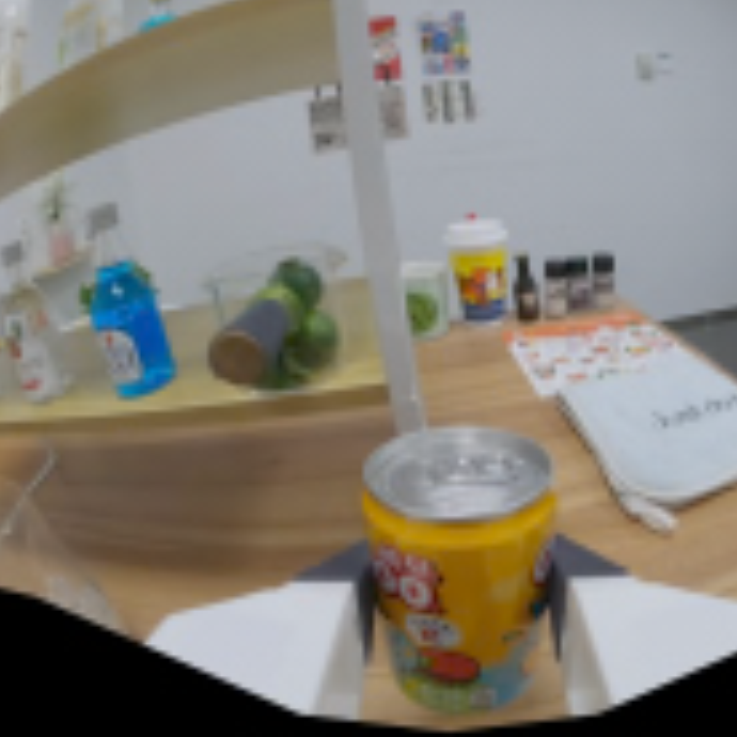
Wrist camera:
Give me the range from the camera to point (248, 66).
0.7 ft
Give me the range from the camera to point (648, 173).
5.8 ft
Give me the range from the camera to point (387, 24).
5.2 ft
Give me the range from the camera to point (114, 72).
0.5 ft
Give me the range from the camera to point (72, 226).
4.6 ft
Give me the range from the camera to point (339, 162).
6.0 ft
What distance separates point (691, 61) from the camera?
4.9 ft
